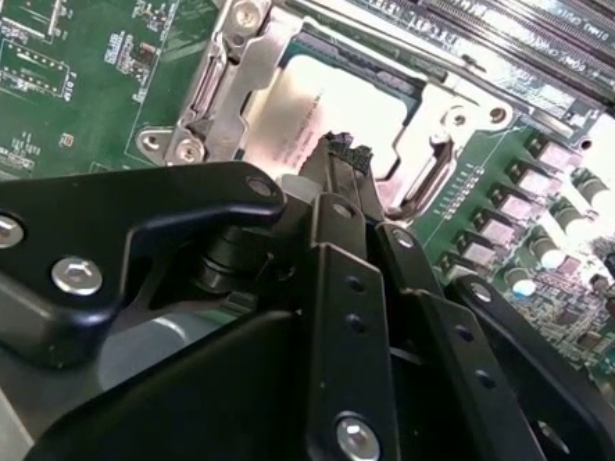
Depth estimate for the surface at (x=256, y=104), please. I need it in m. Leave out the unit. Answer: 0.160
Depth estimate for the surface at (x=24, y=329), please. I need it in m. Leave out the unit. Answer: 0.068
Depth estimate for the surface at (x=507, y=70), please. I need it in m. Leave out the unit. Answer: 0.161
